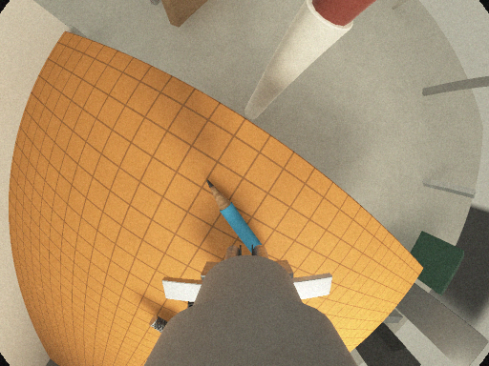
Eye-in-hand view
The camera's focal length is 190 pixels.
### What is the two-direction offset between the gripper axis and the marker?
0.014 m to the left; 0.023 m up

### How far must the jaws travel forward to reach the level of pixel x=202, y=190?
0.063 m

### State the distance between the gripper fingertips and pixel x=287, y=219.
0.100 m

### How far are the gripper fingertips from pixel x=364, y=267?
0.283 m

